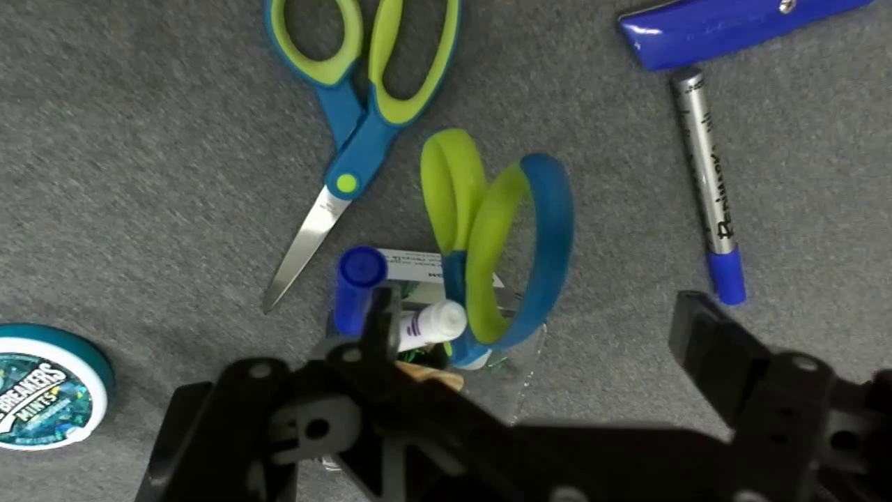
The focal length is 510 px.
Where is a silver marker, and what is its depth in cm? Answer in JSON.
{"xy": [704, 153], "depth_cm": 28.9}
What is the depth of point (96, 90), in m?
0.231
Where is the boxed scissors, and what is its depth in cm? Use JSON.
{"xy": [554, 243], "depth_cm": 13.3}
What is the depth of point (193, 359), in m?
0.306
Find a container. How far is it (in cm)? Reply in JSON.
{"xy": [514, 384], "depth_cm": 35.9}
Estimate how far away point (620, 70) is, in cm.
26.8
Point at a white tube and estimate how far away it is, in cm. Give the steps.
Position in the image: (431, 326)
Edges: (424, 308), (435, 343)
Apparent span = sqrt((435 - 424)^2 + (343 - 308)^2) = 37 px
Physical span: about 1.4 cm
Depth = focal length * physical span / apparent span = 510 * 1.4 / 37 = 19.3 cm
